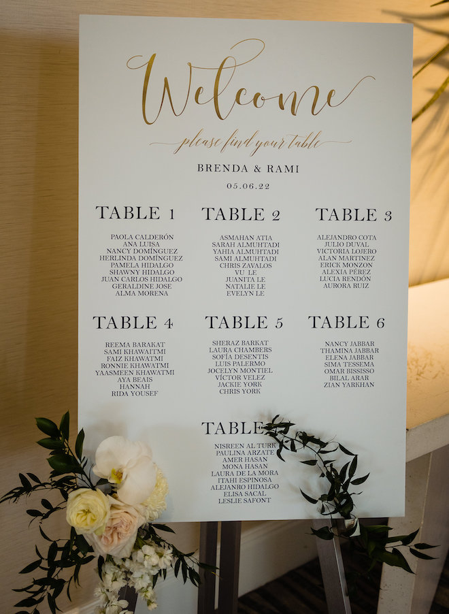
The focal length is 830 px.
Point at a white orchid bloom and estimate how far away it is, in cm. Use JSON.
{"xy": [126, 467], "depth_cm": 140.8}
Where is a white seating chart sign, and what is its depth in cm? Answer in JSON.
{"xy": [245, 254], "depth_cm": 150.4}
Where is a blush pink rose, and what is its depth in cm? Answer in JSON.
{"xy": [118, 531], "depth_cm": 137.9}
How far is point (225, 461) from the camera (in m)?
1.524
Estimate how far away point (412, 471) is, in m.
1.903
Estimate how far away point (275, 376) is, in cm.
152.3
